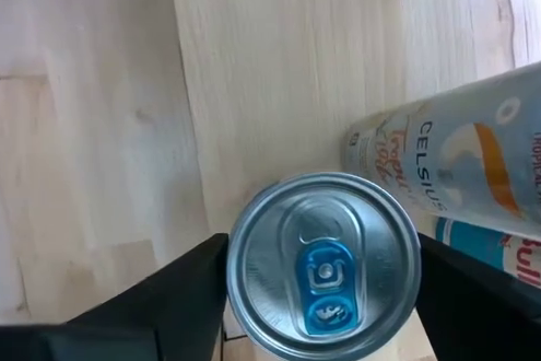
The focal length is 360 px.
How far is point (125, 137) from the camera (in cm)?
24.9
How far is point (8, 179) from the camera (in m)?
0.236
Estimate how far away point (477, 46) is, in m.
0.293
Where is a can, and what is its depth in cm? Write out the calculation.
Position in the image: (324, 265)
Endpoints: (227, 269), (420, 269)
Apparent size = 420 - 227 = 193 px
Actual size ~ 5.1 cm
Distance from the camera = focal length * actual size / apparent size = 360 * 5.1 / 193 = 9.5 cm
